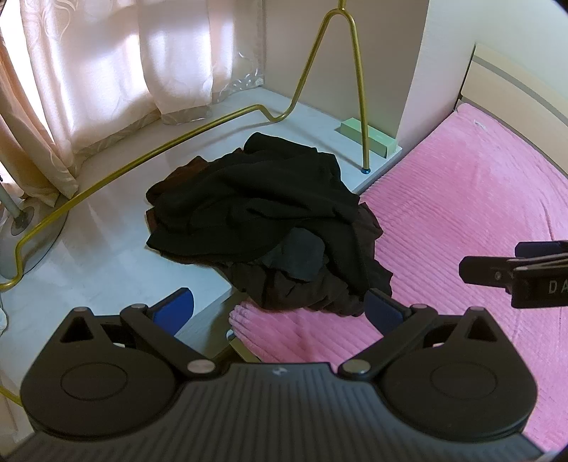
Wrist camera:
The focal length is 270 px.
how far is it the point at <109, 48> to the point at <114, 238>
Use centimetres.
Roughly 54.7 cm.
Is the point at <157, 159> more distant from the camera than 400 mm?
Yes.
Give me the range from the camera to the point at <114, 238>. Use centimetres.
Roughly 56.4 cm.
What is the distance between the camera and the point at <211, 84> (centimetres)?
Roughly 79.2 cm.
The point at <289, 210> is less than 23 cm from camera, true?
No.
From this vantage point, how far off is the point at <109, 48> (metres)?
Roughly 0.492 m.
